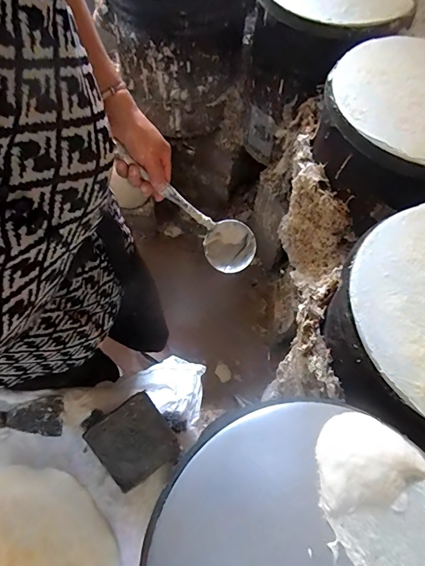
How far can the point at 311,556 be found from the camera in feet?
1.37

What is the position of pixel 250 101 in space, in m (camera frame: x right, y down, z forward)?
(0.121, -0.575, 1.237)

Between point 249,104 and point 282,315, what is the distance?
2.247 feet

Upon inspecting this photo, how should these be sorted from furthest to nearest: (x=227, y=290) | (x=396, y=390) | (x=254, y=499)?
1. (x=227, y=290)
2. (x=396, y=390)
3. (x=254, y=499)

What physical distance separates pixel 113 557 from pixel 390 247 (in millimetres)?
664

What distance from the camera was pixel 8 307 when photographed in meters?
0.29

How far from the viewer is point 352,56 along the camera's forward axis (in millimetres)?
832

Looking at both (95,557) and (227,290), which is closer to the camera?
(95,557)

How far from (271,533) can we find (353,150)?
2.185ft

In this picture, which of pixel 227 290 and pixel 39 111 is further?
pixel 227 290

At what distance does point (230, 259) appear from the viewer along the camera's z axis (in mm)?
726

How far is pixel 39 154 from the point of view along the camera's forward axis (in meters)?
0.26

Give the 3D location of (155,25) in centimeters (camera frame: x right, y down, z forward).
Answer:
(-15.4, -69.8, 105.7)

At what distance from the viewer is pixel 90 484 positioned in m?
0.68

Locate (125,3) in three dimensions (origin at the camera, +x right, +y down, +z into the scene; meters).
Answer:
(-0.231, -0.746, 1.041)

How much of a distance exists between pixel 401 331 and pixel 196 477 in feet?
1.10

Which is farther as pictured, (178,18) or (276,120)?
(276,120)

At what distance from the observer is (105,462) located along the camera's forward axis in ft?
2.21

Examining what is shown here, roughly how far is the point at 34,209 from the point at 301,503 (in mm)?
418

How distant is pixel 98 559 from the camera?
2.055 feet

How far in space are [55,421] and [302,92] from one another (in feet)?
3.27

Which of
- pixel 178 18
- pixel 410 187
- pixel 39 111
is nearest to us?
pixel 39 111

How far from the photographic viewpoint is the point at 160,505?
449 millimetres
